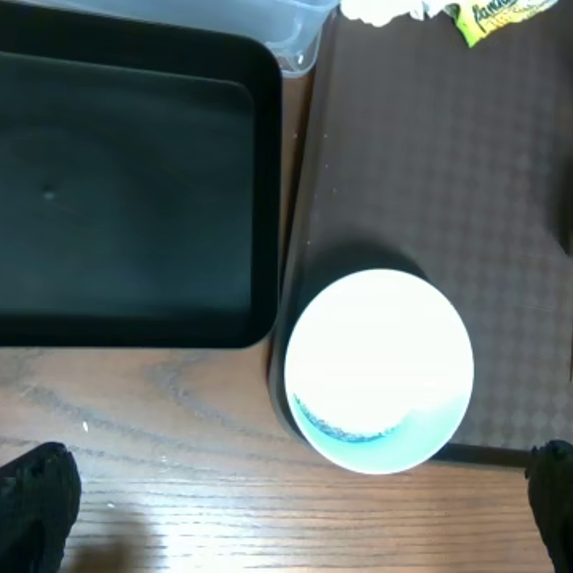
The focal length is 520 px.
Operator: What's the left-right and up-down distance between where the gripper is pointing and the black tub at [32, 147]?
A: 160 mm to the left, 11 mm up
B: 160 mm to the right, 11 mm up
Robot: A
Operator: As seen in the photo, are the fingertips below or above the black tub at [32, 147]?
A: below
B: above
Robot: A
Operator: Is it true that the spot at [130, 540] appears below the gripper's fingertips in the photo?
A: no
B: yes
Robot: B
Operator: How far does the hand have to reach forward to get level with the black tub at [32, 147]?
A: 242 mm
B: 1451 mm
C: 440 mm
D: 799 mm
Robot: A
